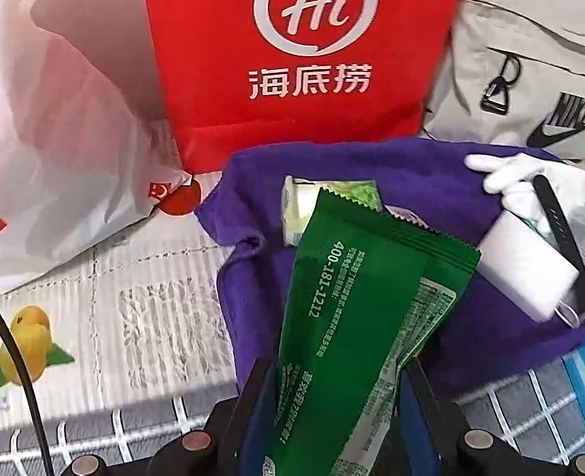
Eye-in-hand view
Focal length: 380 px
Query: Along the viewing direction, how far away is the point at (237, 13) (metres)? A rough figure will do.
Result: 0.22
Query: Work out how far the point at (312, 48) is from the camera's viewpoint. Give it in metres. A rough figure will do.
Result: 0.25
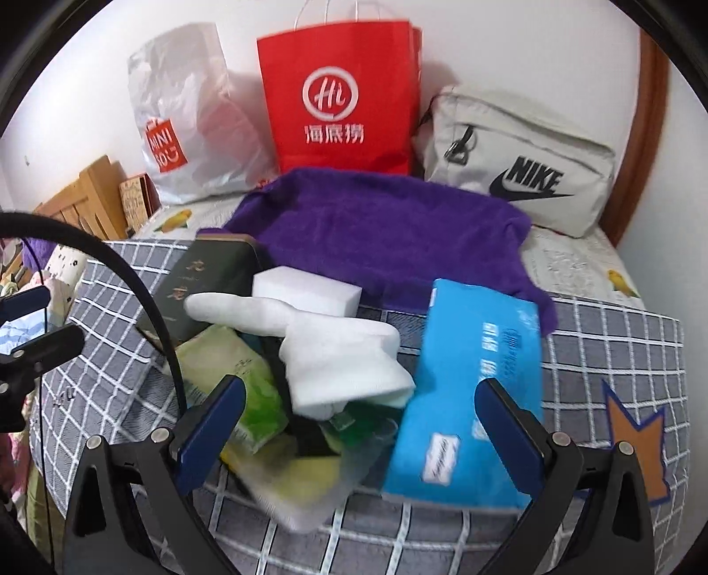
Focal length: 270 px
Query: Along the viewing direction, how far away is the point at (425, 529) (metres)? A rough figure will do.
Result: 0.13
Query: Work out how far the point at (533, 173) is from the camera's viewpoint. Give it in metres. A rough figure will do.
Result: 0.29
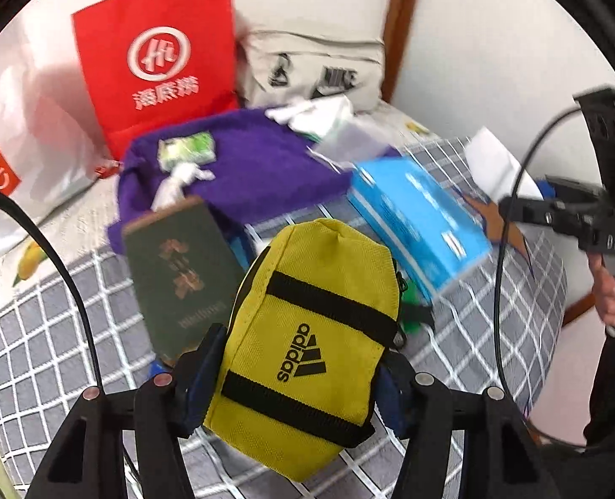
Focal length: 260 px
Query: Along the viewing direction, how far away is the point at (170, 375) (metres)? A rough figure will do.
Result: 0.07
Query: Work out how far the point at (260, 144) is from the camera's viewpoint. Give it in metres. A rough figure will do.
Result: 0.35
